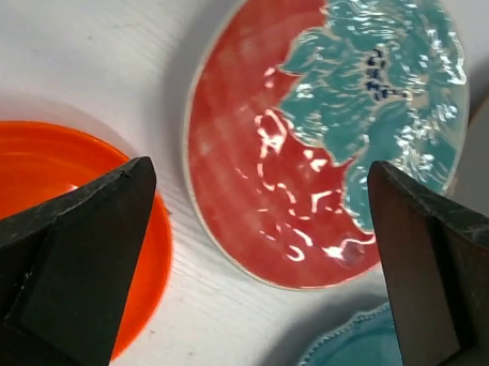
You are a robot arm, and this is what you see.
the teal plate located at (x=362, y=347) separation from fingertips (m) ... 0.269
